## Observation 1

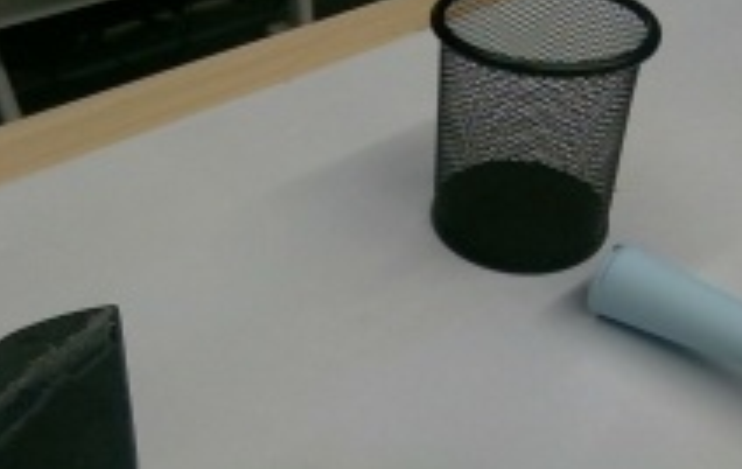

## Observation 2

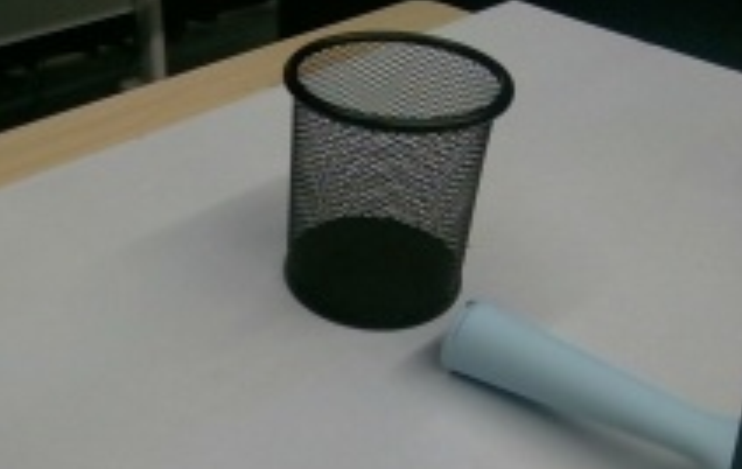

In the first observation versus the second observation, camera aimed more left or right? Left.
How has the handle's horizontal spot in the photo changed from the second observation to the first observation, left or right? Right.
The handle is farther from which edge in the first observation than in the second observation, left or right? Left.
